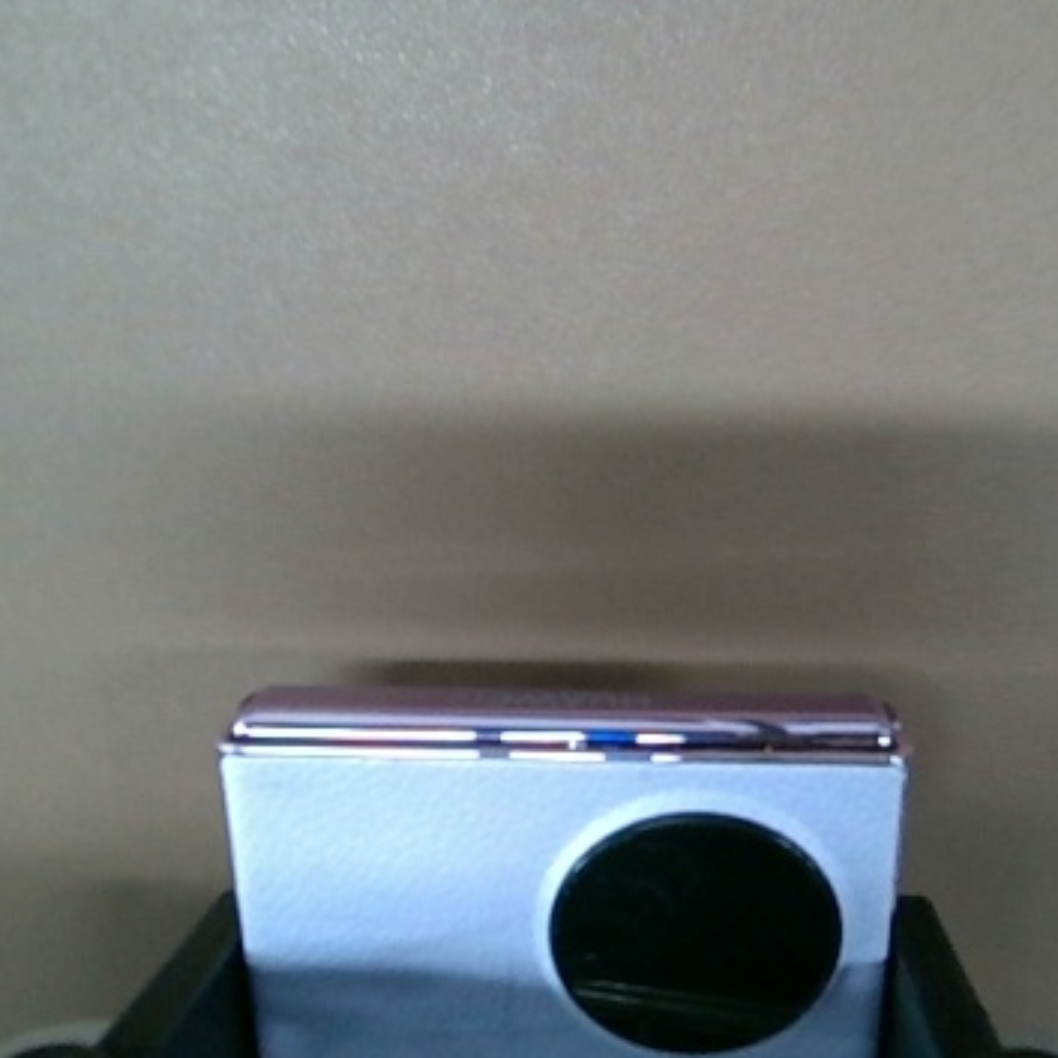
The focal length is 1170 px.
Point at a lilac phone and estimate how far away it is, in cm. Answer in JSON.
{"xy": [570, 933], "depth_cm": 12.6}
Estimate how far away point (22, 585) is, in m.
0.16
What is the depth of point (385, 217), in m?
0.15
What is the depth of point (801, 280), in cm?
15.5
